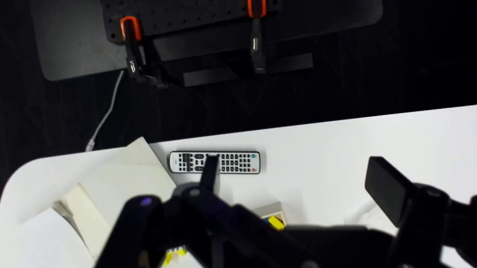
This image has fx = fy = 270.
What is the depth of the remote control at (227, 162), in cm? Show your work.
True size ≈ 20.4 cm
Endpoints: (169, 162), (260, 162)
Size in the image = 260 − 169 = 91 px
Distance = focal length × true size ÷ size in the image = 270 × 20.4 ÷ 91 = 60.5 cm
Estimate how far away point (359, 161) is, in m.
0.581
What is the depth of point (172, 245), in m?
0.116
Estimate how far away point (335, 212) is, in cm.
59.0
